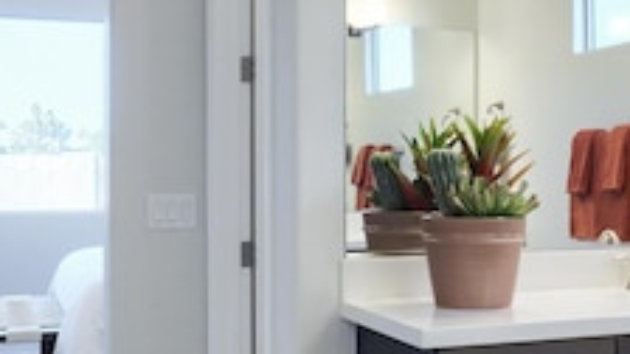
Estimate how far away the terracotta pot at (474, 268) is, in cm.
248.0
